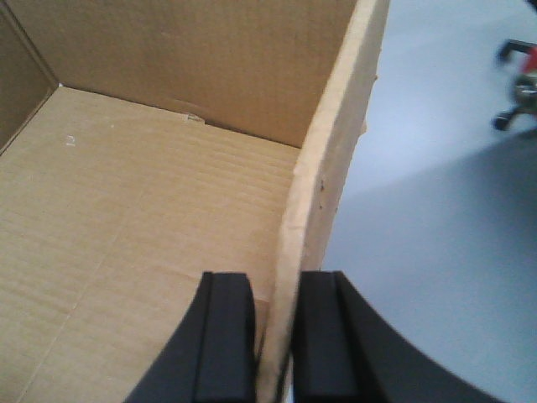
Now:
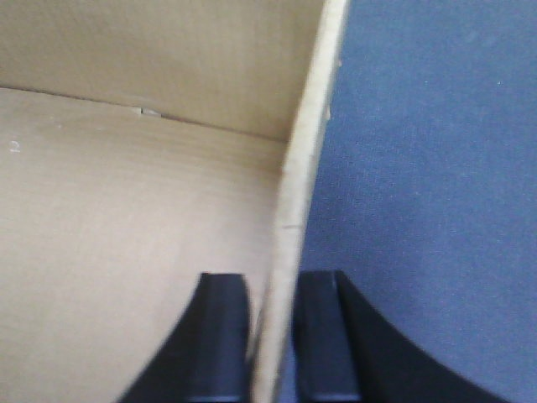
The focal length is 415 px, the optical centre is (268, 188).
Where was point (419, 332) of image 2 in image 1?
[476, 345]
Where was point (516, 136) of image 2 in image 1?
out of view
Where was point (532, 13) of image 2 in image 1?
out of view
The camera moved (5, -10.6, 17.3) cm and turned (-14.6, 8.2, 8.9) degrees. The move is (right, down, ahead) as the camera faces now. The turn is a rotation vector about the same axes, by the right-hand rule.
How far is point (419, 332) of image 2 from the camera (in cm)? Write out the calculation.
In image 1: (476, 345)
Lens distortion: small
Corrected for the turn = (476, 345) rotated by (14.6, -8.2, -8.9) degrees = (409, 202)
Shift in y = 202 − 332 = -130 px
Pixels from centre = 202 − 188 = 14 px
Depth = (focal length × move down − pixels from centre × move ahead) ÷ shift = (415 × (-10.6) − 14 × 17.3) ÷ (-130) = (-4399 − 242.2) ÷ (-130) = -4641.2 ÷ (-130) = 35.7 cm
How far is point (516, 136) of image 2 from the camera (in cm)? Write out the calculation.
In image 1: out of view, so can't triangulate
Estimated depth ≈ 42.1 cm
